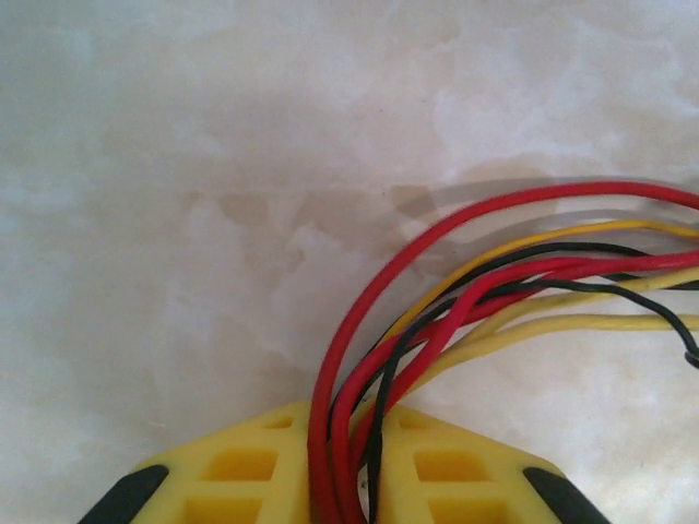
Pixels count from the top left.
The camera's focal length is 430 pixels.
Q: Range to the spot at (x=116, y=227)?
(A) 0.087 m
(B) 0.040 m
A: (A)
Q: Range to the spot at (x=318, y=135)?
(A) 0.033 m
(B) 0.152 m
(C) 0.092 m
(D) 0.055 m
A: (C)
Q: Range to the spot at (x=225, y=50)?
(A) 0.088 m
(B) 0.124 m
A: (A)
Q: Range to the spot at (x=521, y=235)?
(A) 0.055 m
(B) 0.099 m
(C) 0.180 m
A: (B)
